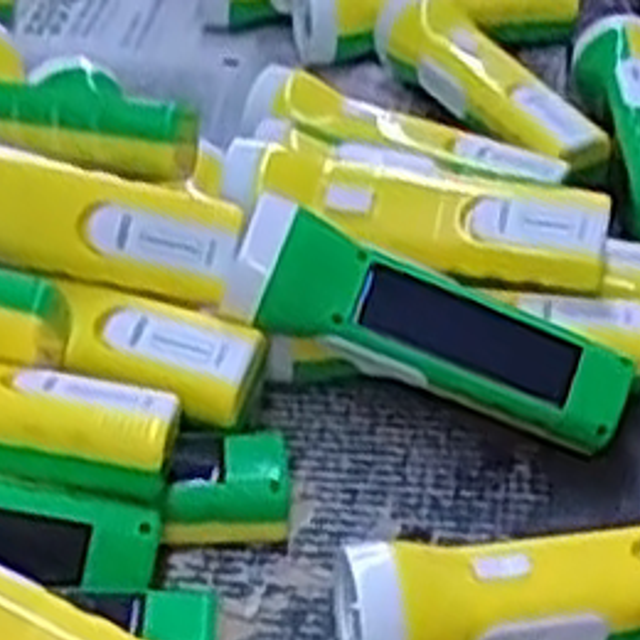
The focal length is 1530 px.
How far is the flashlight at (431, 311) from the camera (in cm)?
61.8
